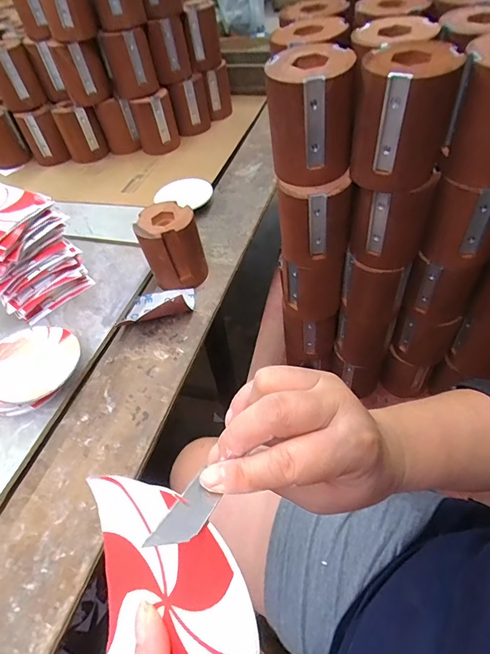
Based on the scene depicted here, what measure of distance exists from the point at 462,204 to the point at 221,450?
34.0cm

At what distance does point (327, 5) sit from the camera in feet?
1.52

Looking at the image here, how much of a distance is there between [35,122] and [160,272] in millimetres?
492

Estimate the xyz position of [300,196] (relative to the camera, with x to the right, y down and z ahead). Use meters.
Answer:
(0.056, -0.132, 0.396)

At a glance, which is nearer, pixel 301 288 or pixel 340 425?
pixel 340 425

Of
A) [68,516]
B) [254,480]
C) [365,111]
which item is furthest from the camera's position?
[68,516]

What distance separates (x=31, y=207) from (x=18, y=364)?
0.20 metres

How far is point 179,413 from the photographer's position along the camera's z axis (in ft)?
3.67

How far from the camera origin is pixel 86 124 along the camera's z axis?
768 millimetres

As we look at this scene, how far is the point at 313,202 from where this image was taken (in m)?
0.40

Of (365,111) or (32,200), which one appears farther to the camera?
(32,200)

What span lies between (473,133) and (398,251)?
0.412ft

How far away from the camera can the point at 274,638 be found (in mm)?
401

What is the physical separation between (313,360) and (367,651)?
1.302 ft

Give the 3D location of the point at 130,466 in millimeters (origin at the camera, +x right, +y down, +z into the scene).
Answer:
(-118, 145, 406)

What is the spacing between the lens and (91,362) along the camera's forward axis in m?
0.48

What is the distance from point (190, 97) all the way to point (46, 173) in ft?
1.09

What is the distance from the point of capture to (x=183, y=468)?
0.47 metres

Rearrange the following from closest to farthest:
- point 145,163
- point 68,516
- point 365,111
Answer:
1. point 365,111
2. point 68,516
3. point 145,163

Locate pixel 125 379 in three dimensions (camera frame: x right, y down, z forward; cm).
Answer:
(-14.5, 6.3, 47.5)

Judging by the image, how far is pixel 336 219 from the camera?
0.45 metres

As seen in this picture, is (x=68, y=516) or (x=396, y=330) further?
(x=396, y=330)

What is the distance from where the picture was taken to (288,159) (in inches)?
15.39
